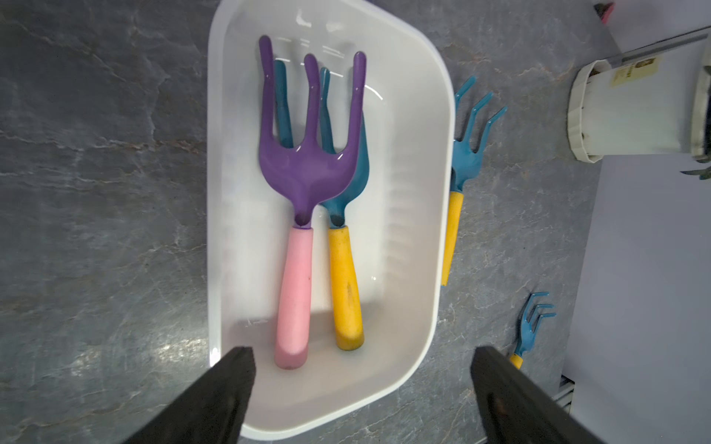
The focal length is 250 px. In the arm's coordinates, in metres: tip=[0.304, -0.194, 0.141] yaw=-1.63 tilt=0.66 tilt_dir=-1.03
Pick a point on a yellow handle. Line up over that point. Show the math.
Yellow handle: at (344, 284)
Going straight down, the gripper lands at: (282, 278)
Offset right in the picture ≈ 0.050 m
Offset up in the picture ≈ -0.014 m
Picture right, in the arm's axes = (cos(yaw), sin(yaw)) = (cos(-1.63), sin(-1.63)) = (-0.059, -0.998)
Picture up, in the arm's axes = (-sin(yaw), cos(yaw)) = (0.998, -0.059)
Move = offset right × picture right + offset up × picture up = 0.050 × (-0.059, -0.998) + (-0.014) × (0.998, -0.059) = (-0.017, -0.049) m
Goal = tip + move = (0.304, -0.194) + (-0.017, -0.049) = (0.287, -0.243) m
Distance to move = √((-0.017)² + (-0.049)²) = 0.052 m
Lined up before moving (within 0.02 m)? 0.052 ≥ 0.02, so no
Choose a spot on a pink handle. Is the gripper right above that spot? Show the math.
Pink handle: at (294, 298)
Going straight down, the gripper lands at: (282, 278)
Offset right in the picture ≈ 0.007 m
Offset up in the picture ≈ -0.015 m
Picture right, in the arm's axes = (cos(yaw), sin(yaw)) = (cos(-1.63), sin(-1.63)) = (-0.059, -0.998)
Picture up, in the arm's axes = (-sin(yaw), cos(yaw)) = (0.998, -0.059)
Move = offset right × picture right + offset up × picture up = 0.007 × (-0.059, -0.998) + (-0.015) × (0.998, -0.059) = (-0.015, -0.006) m
Goal = tip + move = (0.304, -0.194) + (-0.015, -0.006) = (0.289, -0.200) m
Distance to move = √((-0.015)² + (-0.006)²) = 0.016 m
Lined up (within 0.02 m)? 0.016 < 0.02, so yes
